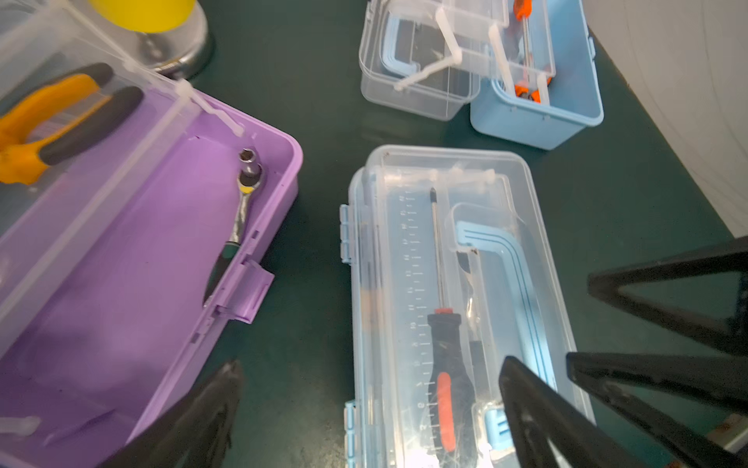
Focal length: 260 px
Input: Along the tool's pointing axis, how far past the tip is the purple toolbox at (162, 263)? In cm, please.
Output: about 15.5 centimetres
Input: What's the left-right separation from the fingertips to the purple toolbox at (162, 263)? In cm, please.
Output: left by 20.8 centimetres
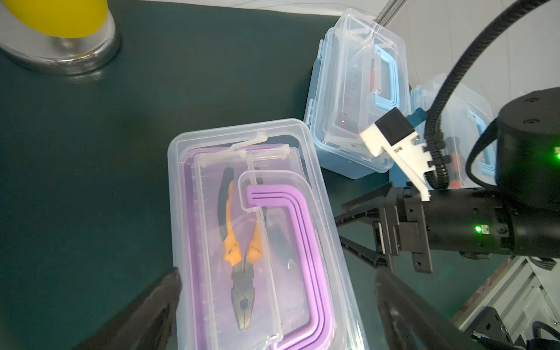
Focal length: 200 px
Input: Along the tool's pointing axis, how far past the tip is the light blue box at (341, 99)? In cm, please.
Output: about 24.2 centimetres
Input: What's the left-right separation from the fingertips to the light blue box at (341, 99)? In cm, please.
Output: right by 9.5 centimetres
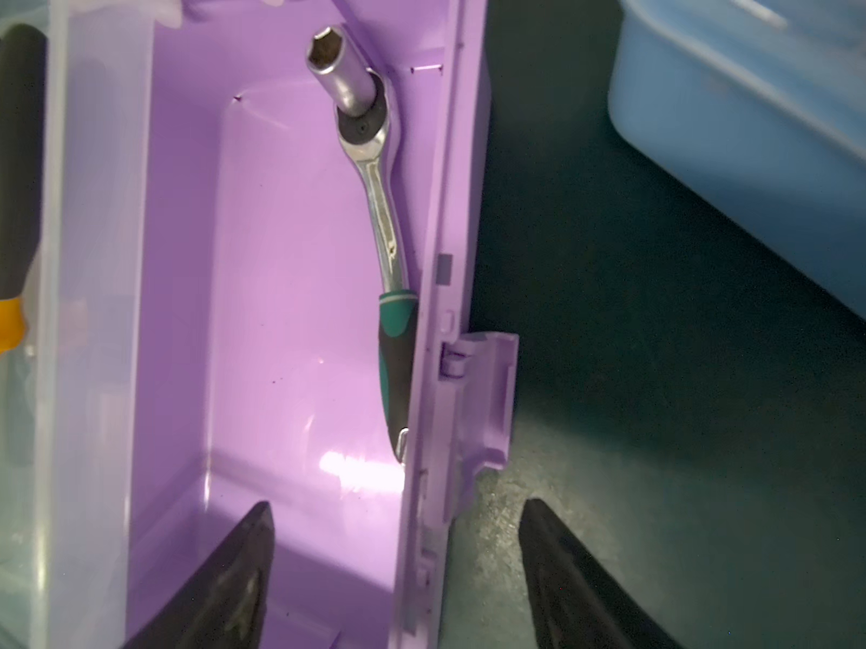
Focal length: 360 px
Input: Along the tool's pointing axis, how far past the tip is the ratchet wrench at (382, 224)? In cm, please.
Output: about 9.0 centimetres
Input: What's the left-right separation from the fingertips to the ratchet wrench at (382, 224)? In cm, please.
Output: left by 0.1 centimetres
